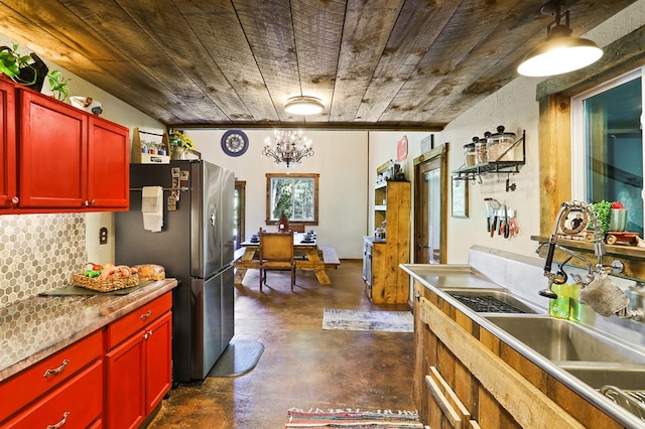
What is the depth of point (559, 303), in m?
1.547
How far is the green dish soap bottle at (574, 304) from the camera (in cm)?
151.3
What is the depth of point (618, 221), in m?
1.423
